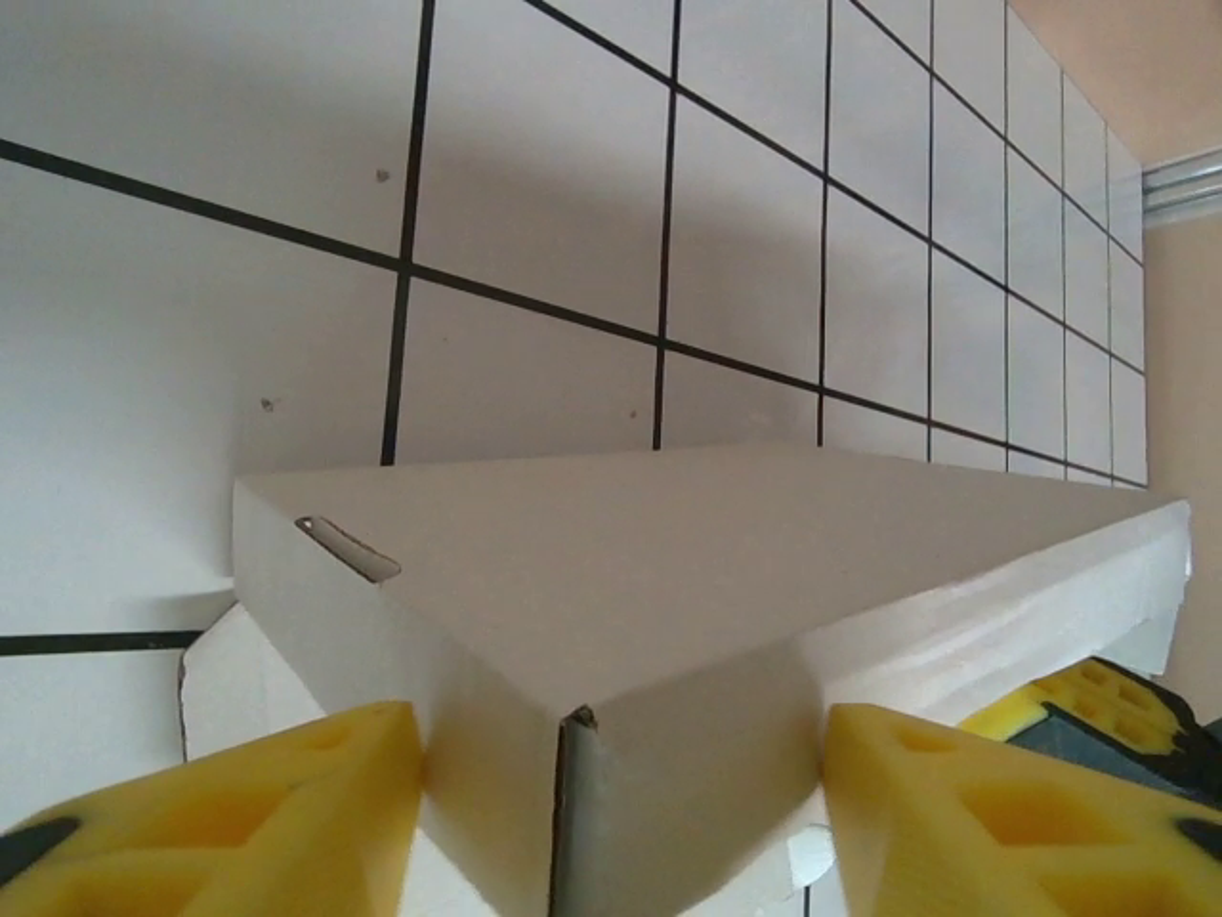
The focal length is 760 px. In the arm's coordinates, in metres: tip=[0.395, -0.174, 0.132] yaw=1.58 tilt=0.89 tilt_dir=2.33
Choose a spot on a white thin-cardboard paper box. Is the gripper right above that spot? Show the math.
White thin-cardboard paper box: pixel (663, 610)
Where the gripper would land: (618, 737)
Gap right in the image ≈ 0.005 m
Gap up in the image ≈ 0.015 m
Image right, in the arm's axes = (cos(yaw), sin(yaw)) = (cos(1.58), sin(1.58)) = (-0.009, 1.000)
Image up, in the arm's axes = (-sin(yaw), cos(yaw)) = (-1.000, -0.009)
Move = gap right × image right + gap up × image up = 0.005 × (-0.009, 1.000) + 0.015 × (-1.000, -0.009) = (-0.015, 0.005) m
Goal = tip + move = (0.395, -0.174) + (-0.015, 0.005) = (0.380, -0.169) m
Length of the move = √((-0.015)² + 0.005²) = 0.016 m
Lined up (within 0.02 m)? 0.016 < 0.02, so yes
